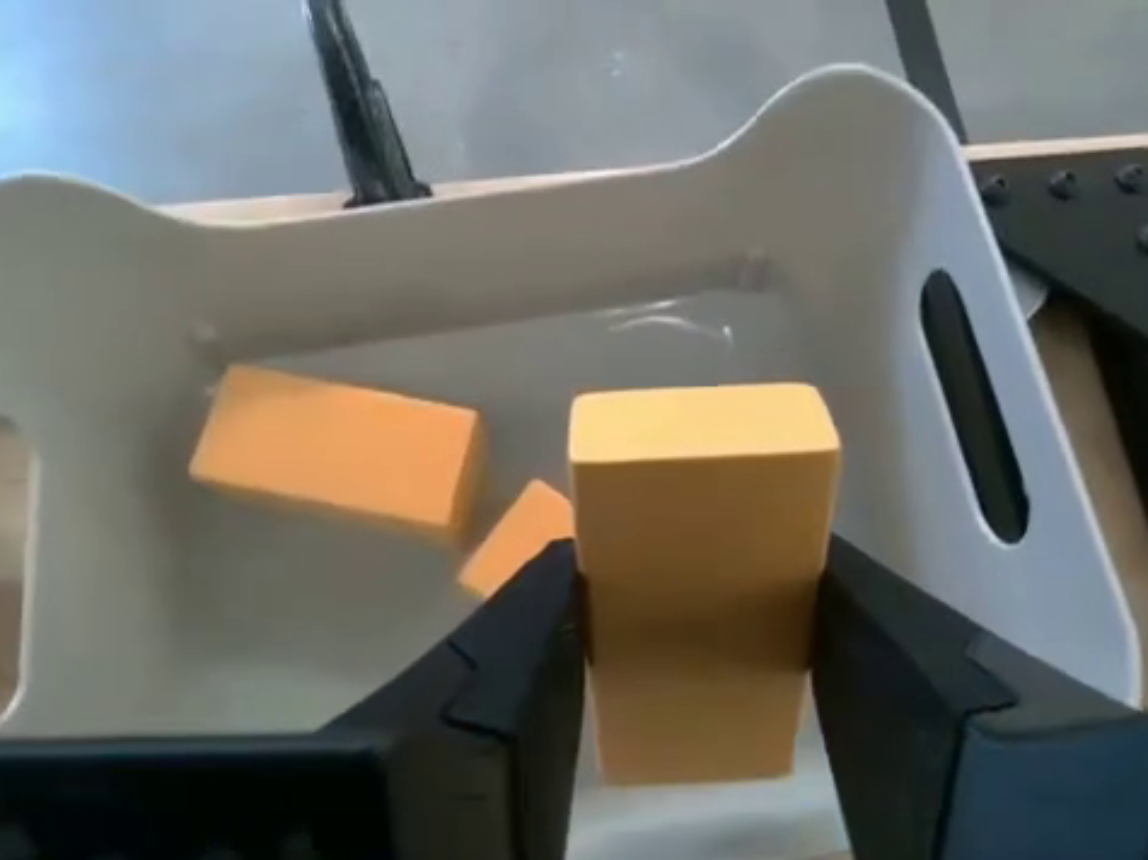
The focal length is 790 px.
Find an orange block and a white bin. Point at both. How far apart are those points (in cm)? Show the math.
Orange block: at (704, 523), depth ≈ 8.5 cm
White bin: at (47, 266), depth ≈ 16.0 cm
Offset across the image ≈ 13.5 cm
Depth offset = 16.0 - 8.5 = 7.5 cm
Distance = √(offset across the image² + depth offset²) = √(13.5² + 7.5²) = 15.4 cm
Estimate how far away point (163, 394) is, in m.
0.203
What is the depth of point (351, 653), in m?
0.204
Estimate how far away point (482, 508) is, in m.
0.214
